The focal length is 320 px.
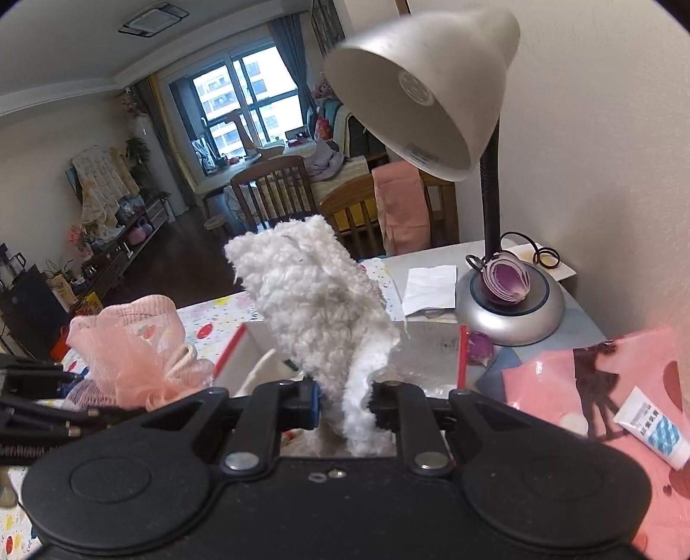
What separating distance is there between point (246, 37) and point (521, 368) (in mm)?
4965

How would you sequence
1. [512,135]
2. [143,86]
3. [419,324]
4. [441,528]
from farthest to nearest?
[143,86]
[512,135]
[419,324]
[441,528]

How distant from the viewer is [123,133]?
3411 mm

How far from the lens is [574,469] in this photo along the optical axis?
0.04m

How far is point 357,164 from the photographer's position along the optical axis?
1768 mm

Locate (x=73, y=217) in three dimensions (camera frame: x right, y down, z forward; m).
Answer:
(-2.898, -0.842, 2.536)

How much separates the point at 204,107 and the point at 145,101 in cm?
95.2

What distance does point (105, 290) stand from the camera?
8.424 feet

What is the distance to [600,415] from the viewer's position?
0.24 m

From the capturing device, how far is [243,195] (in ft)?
5.71

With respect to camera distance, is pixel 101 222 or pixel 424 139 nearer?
pixel 424 139

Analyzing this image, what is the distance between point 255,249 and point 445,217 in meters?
1.02

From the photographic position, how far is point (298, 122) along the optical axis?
165.23 inches

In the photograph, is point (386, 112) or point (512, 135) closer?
point (386, 112)

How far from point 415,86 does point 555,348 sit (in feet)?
1.15

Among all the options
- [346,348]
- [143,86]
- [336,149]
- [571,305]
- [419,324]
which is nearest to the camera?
[346,348]

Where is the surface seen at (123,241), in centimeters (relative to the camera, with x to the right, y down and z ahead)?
(-252.6, -62.3, 312.9)

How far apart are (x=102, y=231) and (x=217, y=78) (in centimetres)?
275.1

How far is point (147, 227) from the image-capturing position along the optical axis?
3.53 metres

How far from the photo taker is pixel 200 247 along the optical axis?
10.017 ft

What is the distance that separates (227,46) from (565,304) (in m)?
4.97

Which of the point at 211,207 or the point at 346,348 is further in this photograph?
the point at 211,207

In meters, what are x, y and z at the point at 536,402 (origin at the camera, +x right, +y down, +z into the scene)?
(0.217, 0.119, 0.291)
